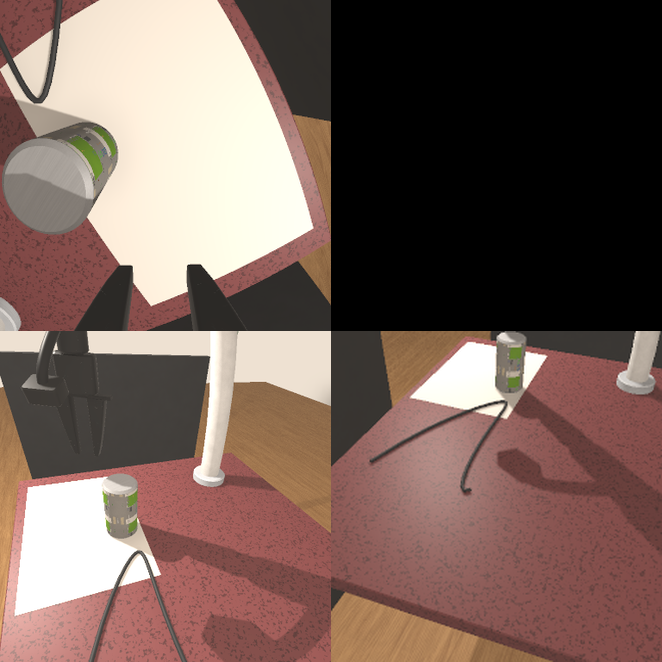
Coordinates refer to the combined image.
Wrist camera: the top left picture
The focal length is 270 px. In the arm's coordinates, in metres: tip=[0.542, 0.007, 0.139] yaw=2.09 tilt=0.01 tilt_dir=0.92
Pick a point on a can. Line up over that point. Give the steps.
Can: pixel (59, 177)
Spot straight below the gripper: (158, 188)
Error right in the picture ~ -0.060 m
Error up in the picture ~ 0.049 m
Picture right, in the arm's axes = (cos(yaw), sin(yaw)) = (cos(2.09), sin(2.09)) = (-0.496, 0.868)
Picture up, in the arm's axes = (-sin(yaw), cos(yaw)) = (-0.868, -0.496)
Move = error right * picture right + error up * picture up = -0.060 * (-0.496, 0.868) + 0.049 * (-0.868, -0.496) = (-0.013, -0.076) m
New position = tip + move = (0.542, 0.007) + (-0.013, -0.076) = (0.529, -0.069) m
Length of the move = sqrt((-0.013)**2 + (-0.076)**2) = 0.077 m
Lined up before the move (within 0.02 m)? 0.077 >= 0.02, so no
